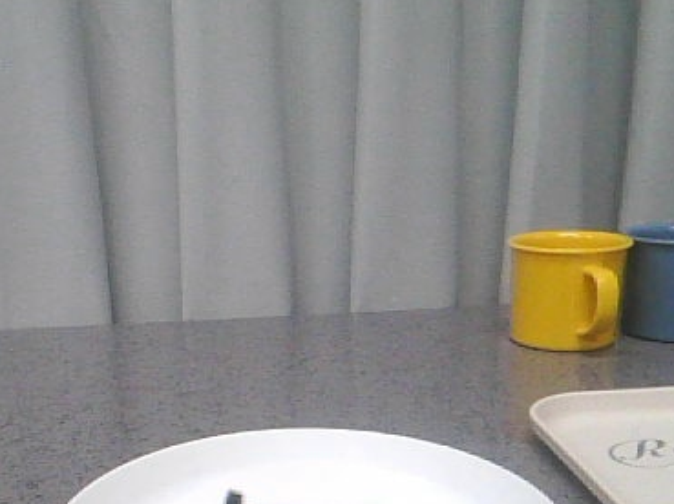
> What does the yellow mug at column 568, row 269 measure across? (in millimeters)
roughly 68 millimeters
